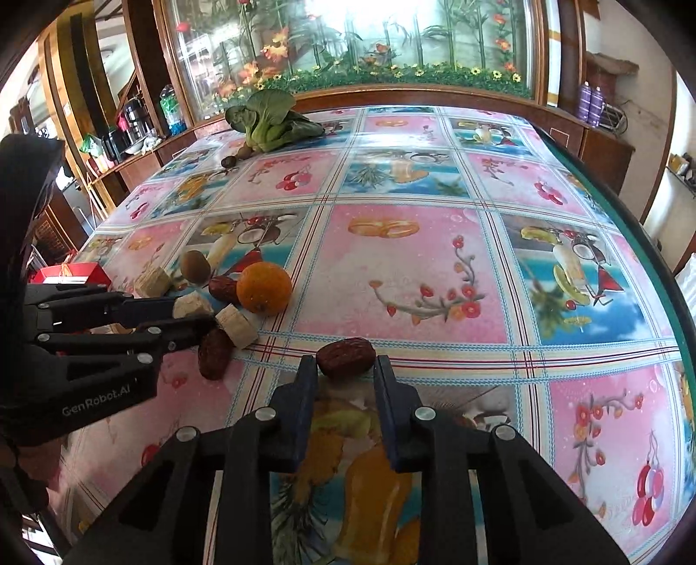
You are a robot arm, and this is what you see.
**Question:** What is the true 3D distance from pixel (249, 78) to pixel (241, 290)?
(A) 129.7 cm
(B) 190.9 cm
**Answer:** A

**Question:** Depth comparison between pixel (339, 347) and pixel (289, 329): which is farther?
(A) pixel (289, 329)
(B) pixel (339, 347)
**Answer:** A

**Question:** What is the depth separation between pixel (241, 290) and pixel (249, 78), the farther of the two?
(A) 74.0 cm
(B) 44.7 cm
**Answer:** A

